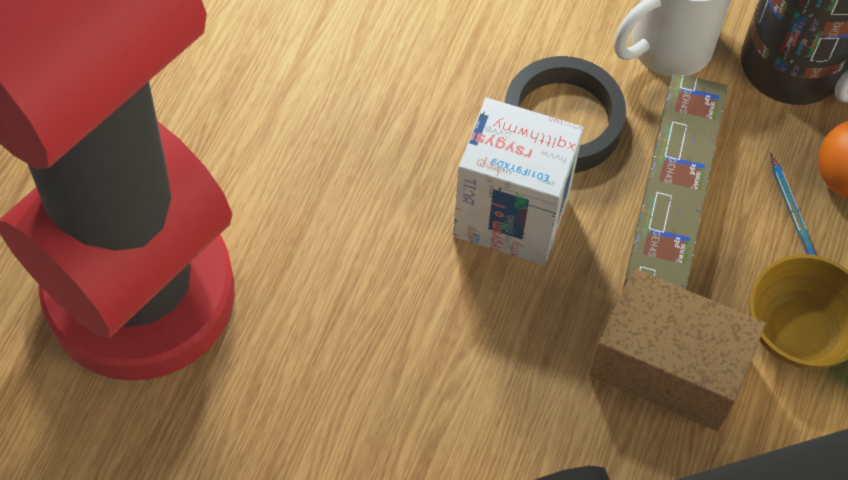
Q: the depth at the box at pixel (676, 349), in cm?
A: 106.8 cm
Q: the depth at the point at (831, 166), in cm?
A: 116.5 cm
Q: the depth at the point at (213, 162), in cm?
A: 120.3 cm
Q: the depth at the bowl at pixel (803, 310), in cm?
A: 114.9 cm
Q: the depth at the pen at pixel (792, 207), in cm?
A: 118.6 cm
